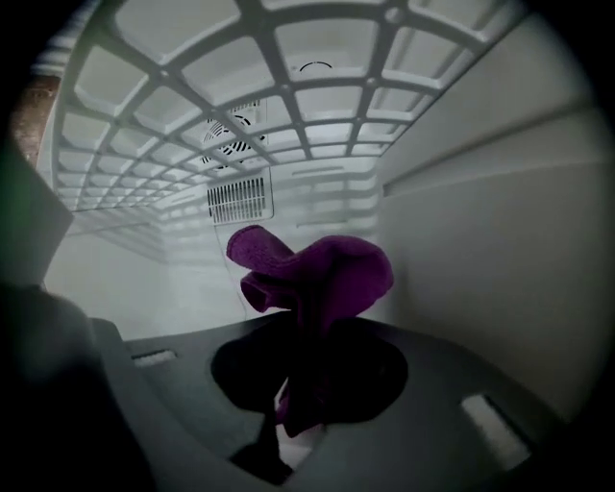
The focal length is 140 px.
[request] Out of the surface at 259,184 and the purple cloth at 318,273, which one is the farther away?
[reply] The surface at 259,184.
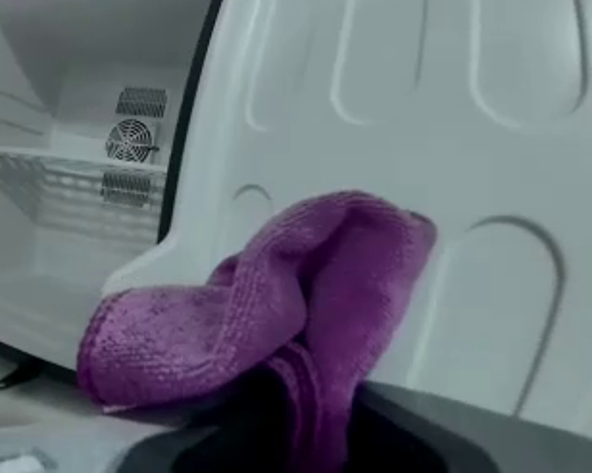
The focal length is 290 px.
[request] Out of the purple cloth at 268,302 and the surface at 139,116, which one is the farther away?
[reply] The surface at 139,116.
